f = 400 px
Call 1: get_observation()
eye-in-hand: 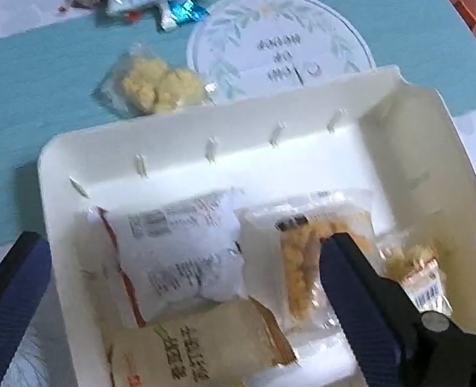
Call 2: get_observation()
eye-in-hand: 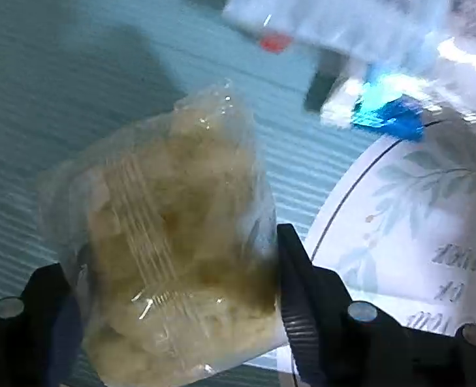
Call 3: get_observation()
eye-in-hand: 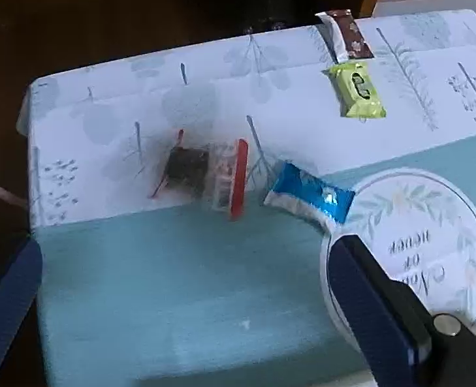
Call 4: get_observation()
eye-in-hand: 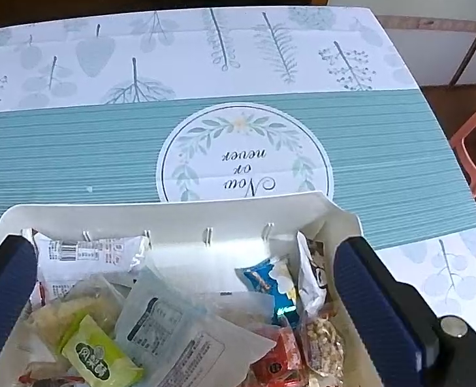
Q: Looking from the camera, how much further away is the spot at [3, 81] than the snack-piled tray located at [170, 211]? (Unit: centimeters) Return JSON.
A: {"estimate_cm": 13.6}
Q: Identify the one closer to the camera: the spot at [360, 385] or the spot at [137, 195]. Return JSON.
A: {"estimate": "spot at [360, 385]"}
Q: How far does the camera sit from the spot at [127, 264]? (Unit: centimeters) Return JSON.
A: {"estimate_cm": 34.9}
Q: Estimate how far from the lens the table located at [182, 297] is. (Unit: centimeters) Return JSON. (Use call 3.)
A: {"estimate_cm": 35.2}
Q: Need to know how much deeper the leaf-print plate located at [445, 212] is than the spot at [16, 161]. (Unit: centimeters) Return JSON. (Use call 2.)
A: {"estimate_cm": 4.5}
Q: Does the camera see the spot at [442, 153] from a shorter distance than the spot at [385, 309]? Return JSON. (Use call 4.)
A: {"estimate": false}
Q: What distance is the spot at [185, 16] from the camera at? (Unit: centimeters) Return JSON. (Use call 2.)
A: {"estimate_cm": 14.7}
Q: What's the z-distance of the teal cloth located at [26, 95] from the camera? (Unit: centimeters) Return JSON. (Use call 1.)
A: {"estimate_cm": 33.9}
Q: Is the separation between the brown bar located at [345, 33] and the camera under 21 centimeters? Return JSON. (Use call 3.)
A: {"estimate": false}
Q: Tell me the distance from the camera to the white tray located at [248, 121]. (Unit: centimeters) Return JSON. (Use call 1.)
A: {"estimate_cm": 30.9}
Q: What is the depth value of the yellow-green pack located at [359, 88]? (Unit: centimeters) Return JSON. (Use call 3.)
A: {"estimate_cm": 42.2}
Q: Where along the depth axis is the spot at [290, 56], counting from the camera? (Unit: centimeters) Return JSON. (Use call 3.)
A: {"estimate_cm": 45.5}
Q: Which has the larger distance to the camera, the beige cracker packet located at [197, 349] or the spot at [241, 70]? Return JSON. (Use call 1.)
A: {"estimate": "spot at [241, 70]"}
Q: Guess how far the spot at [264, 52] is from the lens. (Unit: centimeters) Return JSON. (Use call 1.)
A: {"estimate_cm": 39.1}
